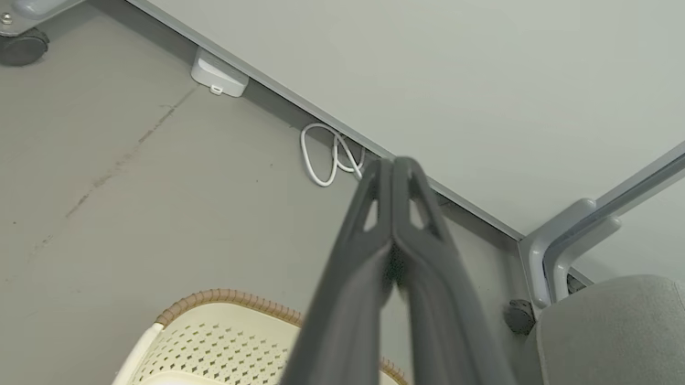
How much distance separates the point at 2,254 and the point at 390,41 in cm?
55.7

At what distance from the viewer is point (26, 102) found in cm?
61.9

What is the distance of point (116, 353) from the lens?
0.516 meters

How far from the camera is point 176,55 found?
31.92 inches

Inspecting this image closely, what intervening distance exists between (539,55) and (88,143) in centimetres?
66.5

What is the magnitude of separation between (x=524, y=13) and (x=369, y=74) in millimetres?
269

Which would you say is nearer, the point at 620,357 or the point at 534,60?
the point at 620,357

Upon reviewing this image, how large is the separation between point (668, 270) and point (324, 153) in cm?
80.3

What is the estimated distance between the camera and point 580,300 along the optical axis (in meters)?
0.675

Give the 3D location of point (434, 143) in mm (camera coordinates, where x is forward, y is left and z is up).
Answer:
(818, -173, 93)

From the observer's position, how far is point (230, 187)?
0.713m

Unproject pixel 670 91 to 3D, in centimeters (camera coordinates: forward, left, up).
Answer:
(65.4, -54.0, 16.2)

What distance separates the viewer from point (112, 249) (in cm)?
57.3

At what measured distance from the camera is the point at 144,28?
0.804 meters

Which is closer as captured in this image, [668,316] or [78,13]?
[668,316]

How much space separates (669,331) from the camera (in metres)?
0.534

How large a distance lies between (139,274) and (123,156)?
0.175m

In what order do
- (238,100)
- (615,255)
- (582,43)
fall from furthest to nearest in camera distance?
(615,255), (238,100), (582,43)

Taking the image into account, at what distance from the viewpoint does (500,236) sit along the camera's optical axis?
1035mm

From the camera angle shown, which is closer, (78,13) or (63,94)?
(63,94)

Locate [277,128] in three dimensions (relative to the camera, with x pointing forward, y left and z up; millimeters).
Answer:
(842, 118, 120)

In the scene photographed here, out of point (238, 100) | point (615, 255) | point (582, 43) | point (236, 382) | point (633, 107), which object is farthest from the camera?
point (615, 255)

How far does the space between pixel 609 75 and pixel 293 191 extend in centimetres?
55.8
